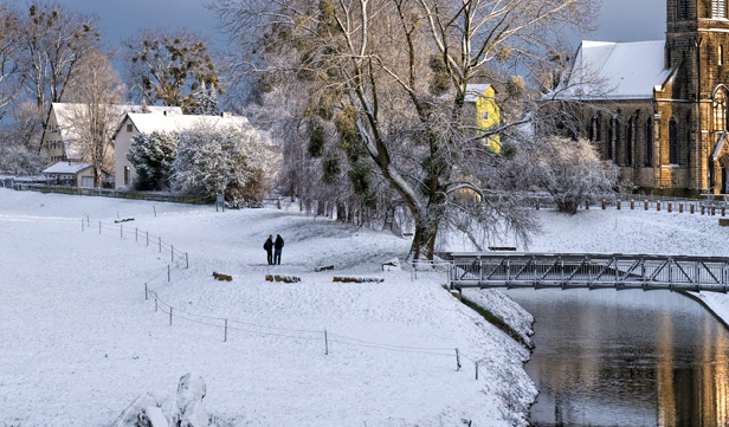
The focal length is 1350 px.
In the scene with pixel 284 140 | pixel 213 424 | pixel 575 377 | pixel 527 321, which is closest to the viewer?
pixel 213 424

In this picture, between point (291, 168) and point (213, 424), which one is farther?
point (291, 168)

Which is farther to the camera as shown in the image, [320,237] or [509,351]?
[320,237]

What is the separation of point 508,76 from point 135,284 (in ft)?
48.4

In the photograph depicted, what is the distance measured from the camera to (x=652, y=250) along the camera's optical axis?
69.1 meters

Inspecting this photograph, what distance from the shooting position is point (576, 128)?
52083 millimetres

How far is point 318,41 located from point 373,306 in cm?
907

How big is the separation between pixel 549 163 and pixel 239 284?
35969 mm

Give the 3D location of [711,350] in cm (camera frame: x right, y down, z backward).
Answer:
(1199, 473, -4595)

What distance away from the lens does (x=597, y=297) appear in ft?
204

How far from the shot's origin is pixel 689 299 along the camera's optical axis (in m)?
61.7

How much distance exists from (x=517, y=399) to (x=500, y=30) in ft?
47.7

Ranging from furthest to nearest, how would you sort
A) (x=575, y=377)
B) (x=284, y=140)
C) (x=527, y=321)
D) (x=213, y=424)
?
(x=284, y=140), (x=527, y=321), (x=575, y=377), (x=213, y=424)

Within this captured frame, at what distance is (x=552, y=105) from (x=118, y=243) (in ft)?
78.6

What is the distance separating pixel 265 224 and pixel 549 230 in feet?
52.9

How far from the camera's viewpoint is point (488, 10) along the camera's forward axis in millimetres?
44264

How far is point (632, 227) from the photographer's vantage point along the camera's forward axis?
7446 centimetres

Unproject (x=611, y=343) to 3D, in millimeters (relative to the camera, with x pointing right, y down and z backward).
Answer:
(8703, 4587, -47143)

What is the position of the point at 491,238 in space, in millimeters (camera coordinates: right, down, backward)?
(6240, 1213, -65867)

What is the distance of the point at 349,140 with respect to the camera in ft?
150

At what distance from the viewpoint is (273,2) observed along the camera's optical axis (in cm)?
4400

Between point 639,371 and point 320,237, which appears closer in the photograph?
point 639,371

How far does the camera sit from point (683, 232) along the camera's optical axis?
7183 centimetres
